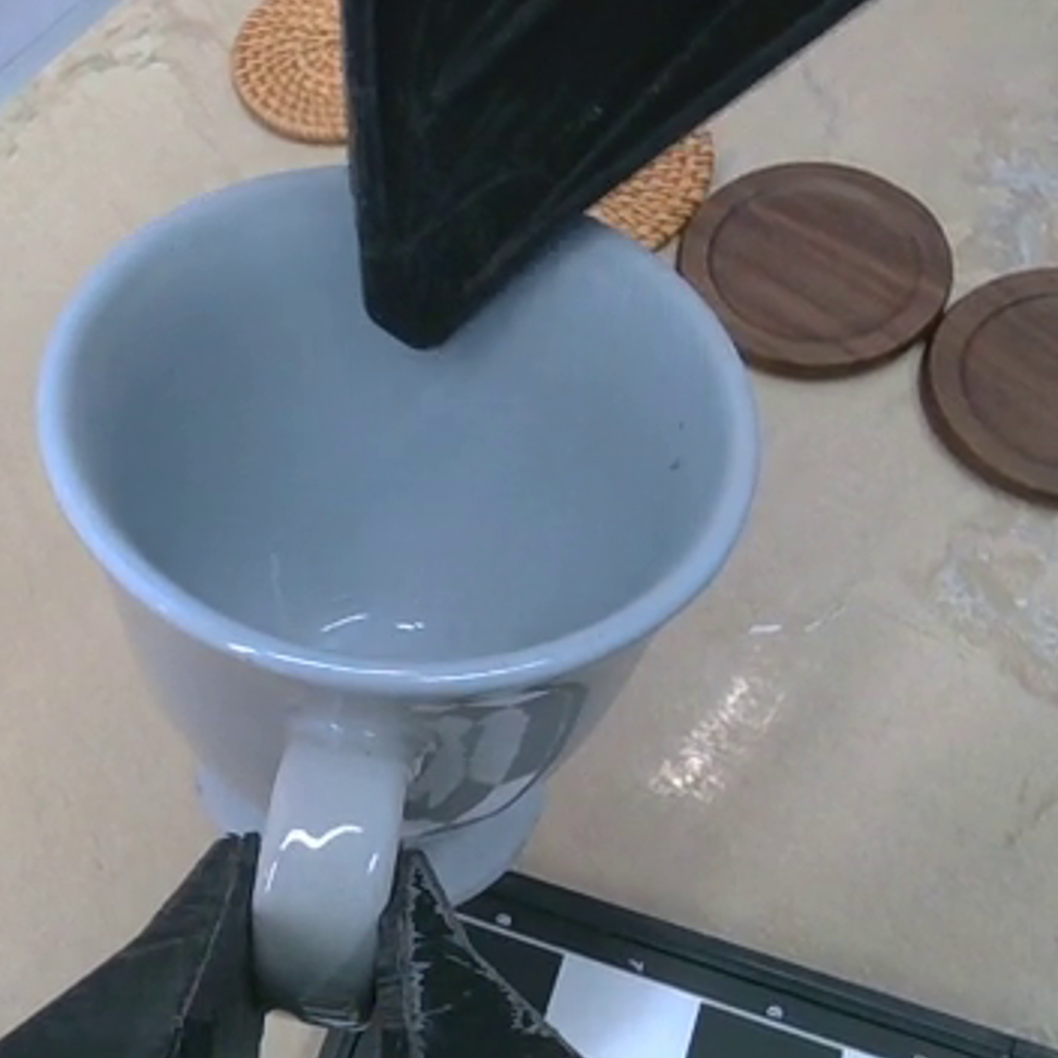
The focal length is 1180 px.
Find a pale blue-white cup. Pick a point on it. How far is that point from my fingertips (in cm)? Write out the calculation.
Where the fingertips would meet: at (320, 876), depth ≈ 14.8 cm
Pale blue-white cup: at (398, 524), depth ≈ 19.0 cm
Forward = object depth − fingertip depth = 19.0 − 14.8 = 4.2 cm
Right of the fingertips ≈ 1.0 cm
Down from the fingertips ≈ -5.0 cm
Distance = √(forward² + right² + down²) = √(4.2² + 1.0² + (-5.0)²) = 6.6 cm
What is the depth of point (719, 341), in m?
0.147
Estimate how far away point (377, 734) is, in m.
0.124
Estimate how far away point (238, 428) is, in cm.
17.3
